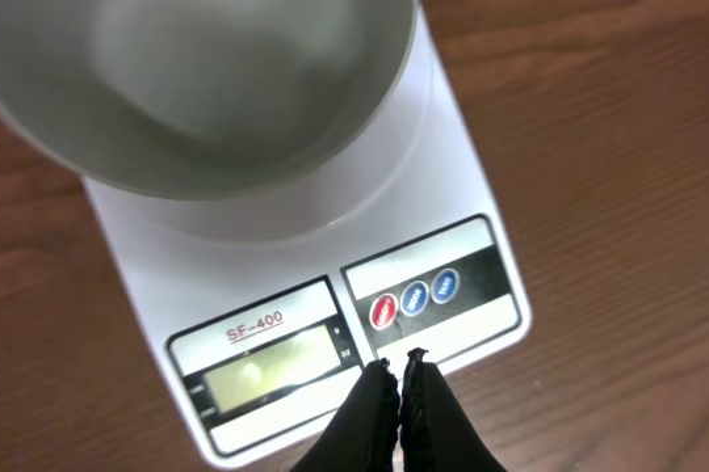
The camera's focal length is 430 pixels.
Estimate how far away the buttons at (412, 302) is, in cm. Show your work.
Real size ≈ 1.6 cm
Edges: (406, 315), (422, 282)
Size in the image = sqrt((422 - 406)^2 + (315 - 282)^2) = 37 px
Depth = focal length * real size / size in the image = 430 * 1.6 / 37 = 18.6 cm
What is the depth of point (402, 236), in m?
0.181
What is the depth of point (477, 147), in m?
0.210
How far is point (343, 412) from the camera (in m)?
0.070
